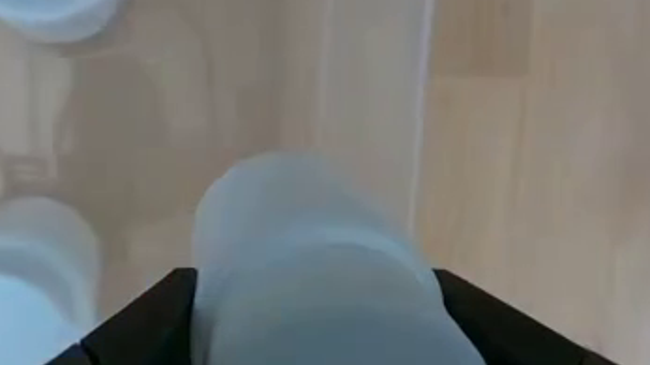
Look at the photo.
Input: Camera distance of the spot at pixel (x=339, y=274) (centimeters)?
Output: Depth: 7.8 centimeters.
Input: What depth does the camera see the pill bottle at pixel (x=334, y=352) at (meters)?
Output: Roughly 0.072 meters.
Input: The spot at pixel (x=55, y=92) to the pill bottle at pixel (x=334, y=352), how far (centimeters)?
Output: Just about 14.8 centimeters.
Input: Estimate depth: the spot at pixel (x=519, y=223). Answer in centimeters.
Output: Close to 24.8 centimeters.
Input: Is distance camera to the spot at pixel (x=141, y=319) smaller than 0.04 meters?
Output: no
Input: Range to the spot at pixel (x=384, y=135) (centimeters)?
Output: Roughly 22.4 centimeters.
